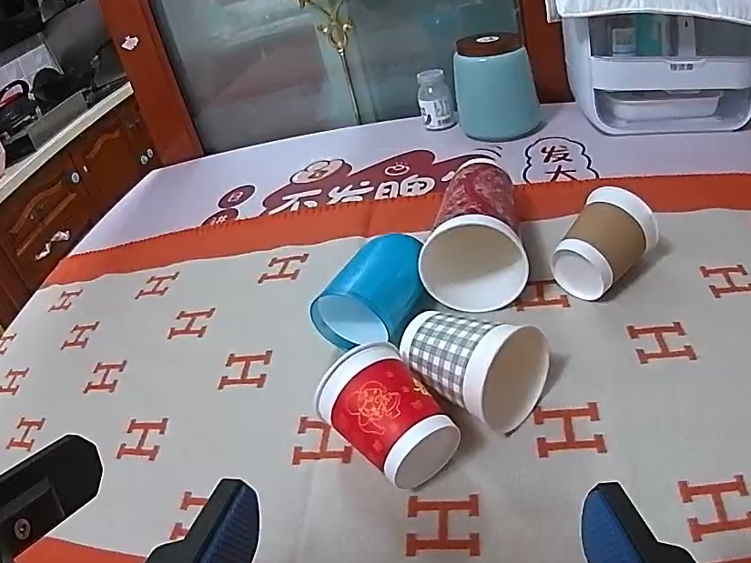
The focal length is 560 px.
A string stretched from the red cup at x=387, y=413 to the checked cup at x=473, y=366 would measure 0.063 meters.
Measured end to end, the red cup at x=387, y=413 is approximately 0.099 meters.
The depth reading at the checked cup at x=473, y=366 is 0.359 meters.
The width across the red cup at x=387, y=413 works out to 0.062 meters.
